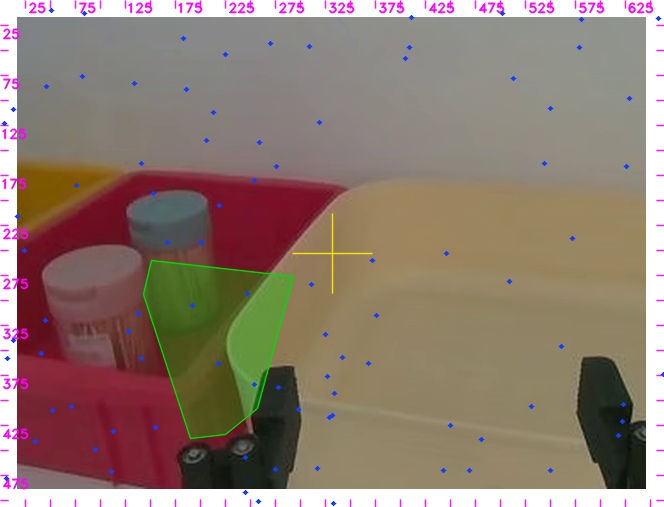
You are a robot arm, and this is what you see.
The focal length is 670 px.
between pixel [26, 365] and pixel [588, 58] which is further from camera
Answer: Pixel [588, 58]
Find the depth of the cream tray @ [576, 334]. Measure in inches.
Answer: 16.6 inches
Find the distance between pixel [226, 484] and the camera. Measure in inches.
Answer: 5.7 inches
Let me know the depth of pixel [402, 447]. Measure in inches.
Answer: 10.6 inches
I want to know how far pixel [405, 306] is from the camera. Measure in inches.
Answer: 18.4 inches
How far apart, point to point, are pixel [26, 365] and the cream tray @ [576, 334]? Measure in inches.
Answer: 12.3 inches
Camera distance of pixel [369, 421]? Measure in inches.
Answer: 10.4 inches
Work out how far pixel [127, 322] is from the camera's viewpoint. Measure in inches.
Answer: 14.5 inches
